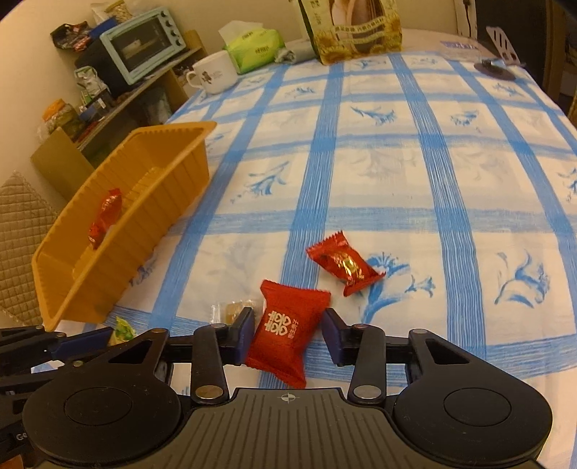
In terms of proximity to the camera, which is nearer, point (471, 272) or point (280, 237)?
point (471, 272)

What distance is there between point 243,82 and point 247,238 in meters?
0.45

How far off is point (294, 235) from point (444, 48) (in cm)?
48.8

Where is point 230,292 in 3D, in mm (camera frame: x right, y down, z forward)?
(-45, 34, 208)

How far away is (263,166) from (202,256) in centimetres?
12.3

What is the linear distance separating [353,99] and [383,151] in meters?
0.13

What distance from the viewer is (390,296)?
0.17 metres

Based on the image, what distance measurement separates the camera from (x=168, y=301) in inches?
8.73

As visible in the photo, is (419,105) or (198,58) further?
(198,58)

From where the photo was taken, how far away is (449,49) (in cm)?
33.3

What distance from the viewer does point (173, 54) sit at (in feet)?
3.15

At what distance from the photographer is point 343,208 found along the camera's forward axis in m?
0.22

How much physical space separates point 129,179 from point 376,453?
44.0 centimetres

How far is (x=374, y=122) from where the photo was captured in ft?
0.92

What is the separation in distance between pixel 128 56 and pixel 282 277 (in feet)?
3.94

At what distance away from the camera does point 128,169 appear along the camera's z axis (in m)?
0.35

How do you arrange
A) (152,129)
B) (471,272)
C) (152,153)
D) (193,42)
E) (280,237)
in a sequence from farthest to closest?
(193,42) > (152,153) > (152,129) > (280,237) > (471,272)

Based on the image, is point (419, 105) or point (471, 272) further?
point (419, 105)

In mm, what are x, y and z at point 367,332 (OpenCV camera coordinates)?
(28, 29, 90)

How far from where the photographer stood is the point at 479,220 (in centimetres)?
17.5

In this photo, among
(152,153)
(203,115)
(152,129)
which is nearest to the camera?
(152,129)

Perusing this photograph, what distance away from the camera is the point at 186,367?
0.595 ft

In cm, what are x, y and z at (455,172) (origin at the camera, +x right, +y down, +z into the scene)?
(15.5, -7.1, 20.8)
